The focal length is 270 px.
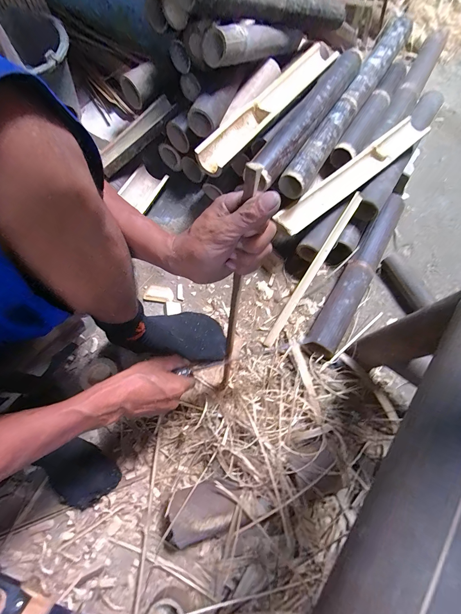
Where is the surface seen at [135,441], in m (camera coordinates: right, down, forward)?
(-0.184, 0.261, 0.519)

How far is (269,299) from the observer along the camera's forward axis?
0.659 m

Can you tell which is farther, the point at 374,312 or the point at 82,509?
the point at 374,312

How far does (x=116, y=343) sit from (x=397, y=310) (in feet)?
2.059

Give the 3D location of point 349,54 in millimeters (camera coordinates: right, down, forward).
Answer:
(289, -618, 655)

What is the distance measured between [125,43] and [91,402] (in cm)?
91.9

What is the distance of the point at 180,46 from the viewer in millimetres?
623

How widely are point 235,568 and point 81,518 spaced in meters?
0.278

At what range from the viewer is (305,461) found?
1.498 feet

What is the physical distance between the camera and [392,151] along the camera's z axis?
627mm

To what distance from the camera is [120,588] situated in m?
0.444

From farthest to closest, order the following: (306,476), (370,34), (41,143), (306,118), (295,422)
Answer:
1. (370,34)
2. (306,118)
3. (295,422)
4. (306,476)
5. (41,143)

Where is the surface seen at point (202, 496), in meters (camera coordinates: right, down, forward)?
(-0.046, 0.318, 0.448)

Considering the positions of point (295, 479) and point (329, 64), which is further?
point (329, 64)

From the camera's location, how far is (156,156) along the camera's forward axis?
768 mm

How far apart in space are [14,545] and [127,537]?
0.186 metres

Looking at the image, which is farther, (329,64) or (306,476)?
(329,64)

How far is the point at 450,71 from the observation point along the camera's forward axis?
3.376 ft

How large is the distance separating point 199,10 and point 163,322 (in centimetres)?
61.7

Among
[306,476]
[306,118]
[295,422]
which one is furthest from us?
[306,118]

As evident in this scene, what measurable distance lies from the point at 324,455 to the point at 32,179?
1.773ft

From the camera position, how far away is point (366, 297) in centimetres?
65.2

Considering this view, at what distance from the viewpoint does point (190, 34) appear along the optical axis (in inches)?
22.55
